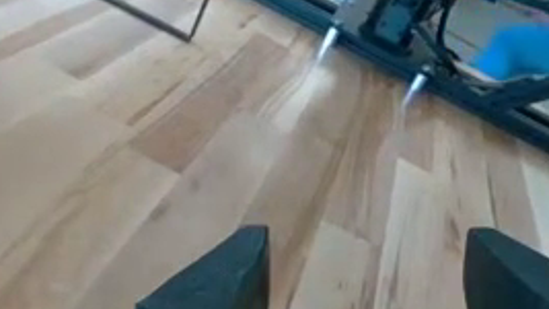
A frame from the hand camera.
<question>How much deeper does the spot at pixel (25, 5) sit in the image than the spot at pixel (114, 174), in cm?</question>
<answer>12.1 cm</answer>
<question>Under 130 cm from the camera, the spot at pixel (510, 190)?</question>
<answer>yes</answer>
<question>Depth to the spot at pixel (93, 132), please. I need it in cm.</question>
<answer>39.8 cm</answer>
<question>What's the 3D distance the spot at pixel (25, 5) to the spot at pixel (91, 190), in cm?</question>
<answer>20.8 cm</answer>
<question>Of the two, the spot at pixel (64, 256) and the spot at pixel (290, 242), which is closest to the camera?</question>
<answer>the spot at pixel (64, 256)</answer>
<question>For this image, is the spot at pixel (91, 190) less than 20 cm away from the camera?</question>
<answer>no</answer>
